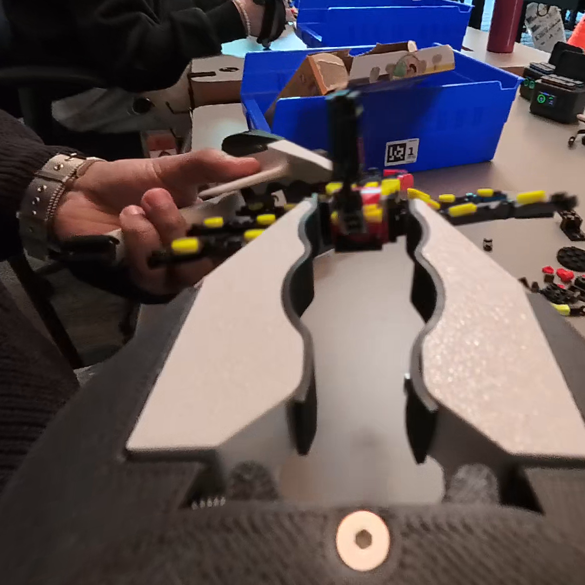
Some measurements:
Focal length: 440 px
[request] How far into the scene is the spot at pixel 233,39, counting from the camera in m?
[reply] 0.85 m
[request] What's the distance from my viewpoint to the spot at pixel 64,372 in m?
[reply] 0.28 m
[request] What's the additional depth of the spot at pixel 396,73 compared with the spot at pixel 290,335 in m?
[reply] 0.30 m
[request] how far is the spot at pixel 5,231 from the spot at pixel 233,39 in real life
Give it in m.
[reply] 0.71 m
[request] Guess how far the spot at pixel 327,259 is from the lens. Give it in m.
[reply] 0.38 m
